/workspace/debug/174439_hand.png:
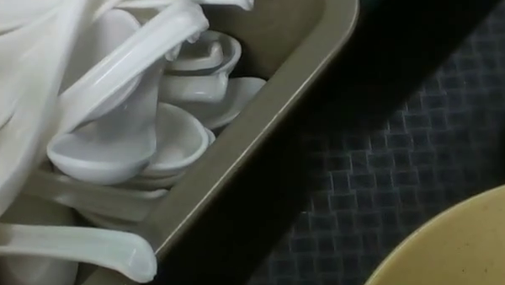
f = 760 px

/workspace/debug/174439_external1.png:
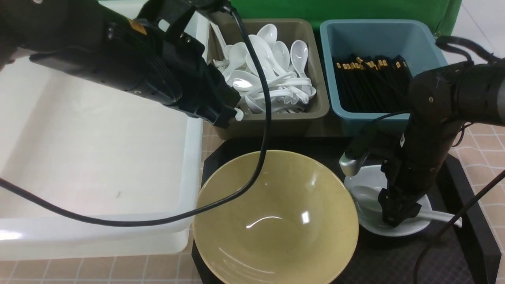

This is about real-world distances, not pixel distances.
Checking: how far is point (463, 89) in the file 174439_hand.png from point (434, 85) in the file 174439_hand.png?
Just about 15 mm.
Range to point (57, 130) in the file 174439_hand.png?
It's about 305 mm away.
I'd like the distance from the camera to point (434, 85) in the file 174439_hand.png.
I'd estimate 407 mm.
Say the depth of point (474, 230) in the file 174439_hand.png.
Point (474, 230) in the file 174439_hand.png sits about 291 mm away.
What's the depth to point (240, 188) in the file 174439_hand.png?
About 373 mm.
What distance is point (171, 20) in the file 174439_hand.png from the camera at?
Maybe 303 mm.
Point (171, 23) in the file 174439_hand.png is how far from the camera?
Its depth is about 302 mm.
